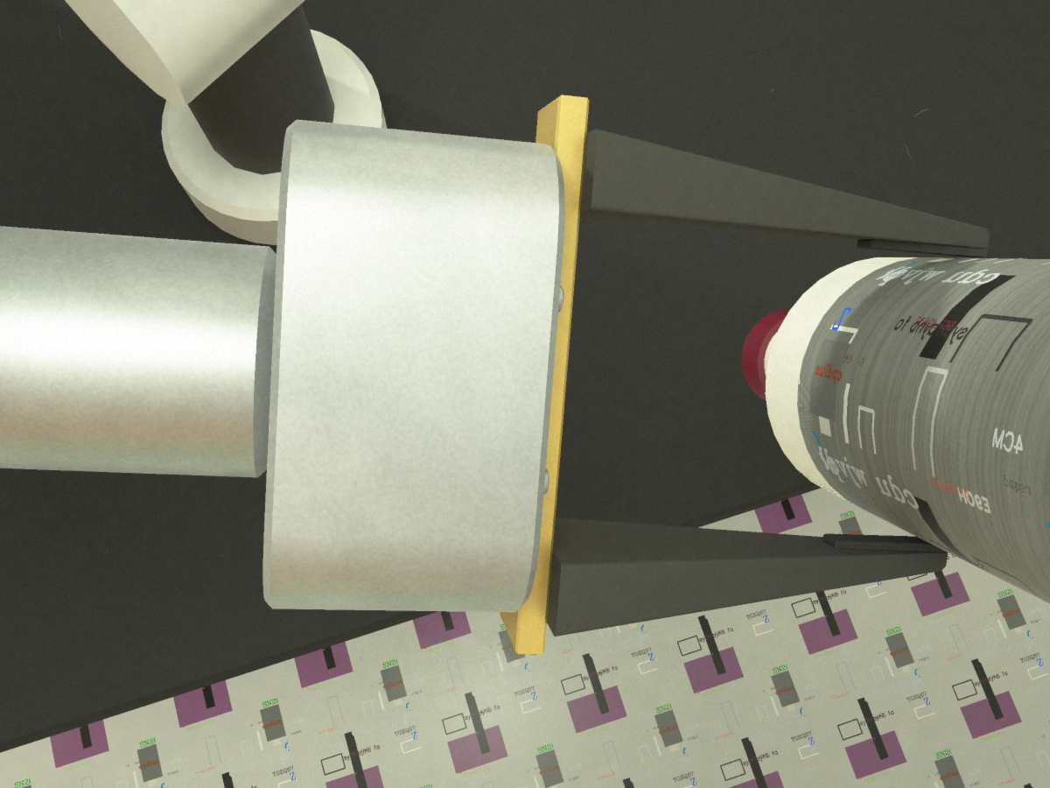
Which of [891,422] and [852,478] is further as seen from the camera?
[852,478]

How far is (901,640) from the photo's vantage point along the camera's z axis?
1.306 metres

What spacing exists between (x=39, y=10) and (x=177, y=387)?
0.459 m

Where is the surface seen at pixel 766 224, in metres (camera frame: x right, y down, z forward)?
(0.047, -0.033, 0.201)

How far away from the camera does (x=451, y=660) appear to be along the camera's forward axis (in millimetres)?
1297

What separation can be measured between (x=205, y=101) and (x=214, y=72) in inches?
2.18

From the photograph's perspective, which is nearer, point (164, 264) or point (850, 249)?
point (164, 264)

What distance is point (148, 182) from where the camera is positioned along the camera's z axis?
1.687 feet

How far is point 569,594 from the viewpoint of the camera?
0.198 metres

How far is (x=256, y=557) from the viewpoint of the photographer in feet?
1.525

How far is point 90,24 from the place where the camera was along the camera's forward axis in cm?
38.7

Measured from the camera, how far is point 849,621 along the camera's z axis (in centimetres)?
131.2

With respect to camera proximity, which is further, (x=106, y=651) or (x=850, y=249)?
(x=850, y=249)

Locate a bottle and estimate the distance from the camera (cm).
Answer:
[922,401], 18.9 cm

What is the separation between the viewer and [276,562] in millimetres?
179

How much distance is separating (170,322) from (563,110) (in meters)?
0.081

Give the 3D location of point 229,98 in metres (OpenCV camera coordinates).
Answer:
(-0.119, -0.119, 0.415)

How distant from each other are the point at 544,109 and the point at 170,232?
352mm
